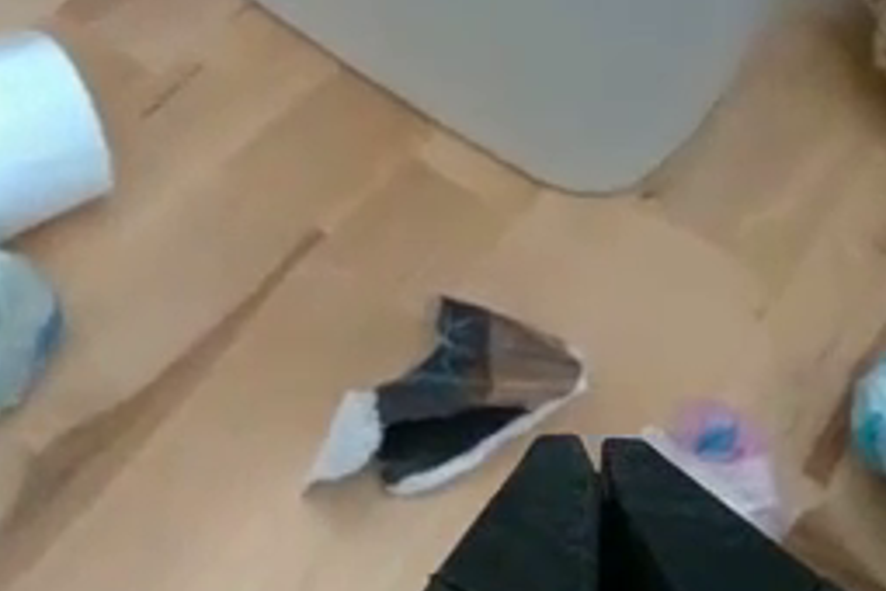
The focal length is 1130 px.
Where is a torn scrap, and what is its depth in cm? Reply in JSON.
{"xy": [415, 425], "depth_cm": 31.8}
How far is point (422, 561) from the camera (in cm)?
31.7
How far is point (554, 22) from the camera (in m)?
0.333
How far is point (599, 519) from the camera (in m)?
0.084
